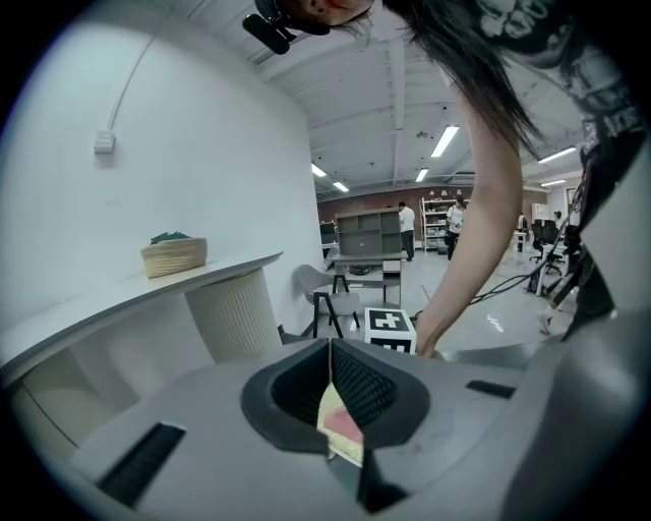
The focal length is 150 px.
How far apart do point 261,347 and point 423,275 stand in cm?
336.3

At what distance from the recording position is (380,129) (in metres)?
2.252

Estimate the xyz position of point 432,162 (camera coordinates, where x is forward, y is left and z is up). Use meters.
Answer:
(3.466, -3.099, 2.837)

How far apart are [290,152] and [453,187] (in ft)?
19.179

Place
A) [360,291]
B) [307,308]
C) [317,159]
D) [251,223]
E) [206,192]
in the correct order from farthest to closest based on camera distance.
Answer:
[317,159] → [360,291] → [307,308] → [251,223] → [206,192]

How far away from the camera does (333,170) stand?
13.937 feet

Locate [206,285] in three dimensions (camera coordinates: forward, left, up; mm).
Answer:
(350, 320, -69)

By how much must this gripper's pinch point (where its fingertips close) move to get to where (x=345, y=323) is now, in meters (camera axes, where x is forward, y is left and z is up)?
(1.695, -0.231, -0.730)

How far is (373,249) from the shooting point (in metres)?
2.169

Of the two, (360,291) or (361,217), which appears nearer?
(361,217)

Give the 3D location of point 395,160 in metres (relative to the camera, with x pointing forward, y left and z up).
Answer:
(3.366, -1.794, 2.588)

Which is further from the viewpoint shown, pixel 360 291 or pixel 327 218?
pixel 327 218

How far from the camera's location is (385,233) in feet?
6.717

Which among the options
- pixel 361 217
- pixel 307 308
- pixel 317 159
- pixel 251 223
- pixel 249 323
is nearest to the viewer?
pixel 249 323

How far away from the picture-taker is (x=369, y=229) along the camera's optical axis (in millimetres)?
2129

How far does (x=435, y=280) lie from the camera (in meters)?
2.565

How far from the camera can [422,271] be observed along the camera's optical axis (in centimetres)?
317.3

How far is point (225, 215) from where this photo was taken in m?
0.820

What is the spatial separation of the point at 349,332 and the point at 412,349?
5.353ft

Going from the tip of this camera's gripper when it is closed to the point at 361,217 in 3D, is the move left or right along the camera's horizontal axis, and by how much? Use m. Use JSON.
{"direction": "right", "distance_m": 0.508}

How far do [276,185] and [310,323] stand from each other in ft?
4.904

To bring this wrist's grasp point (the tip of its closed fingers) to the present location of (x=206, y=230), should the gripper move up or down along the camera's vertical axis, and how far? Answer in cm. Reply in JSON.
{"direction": "up", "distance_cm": 21.6}

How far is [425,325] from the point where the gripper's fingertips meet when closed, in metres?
0.158

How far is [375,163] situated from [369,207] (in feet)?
5.063

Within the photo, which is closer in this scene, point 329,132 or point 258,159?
point 258,159

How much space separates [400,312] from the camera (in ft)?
0.690

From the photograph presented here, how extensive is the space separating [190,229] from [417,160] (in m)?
5.044
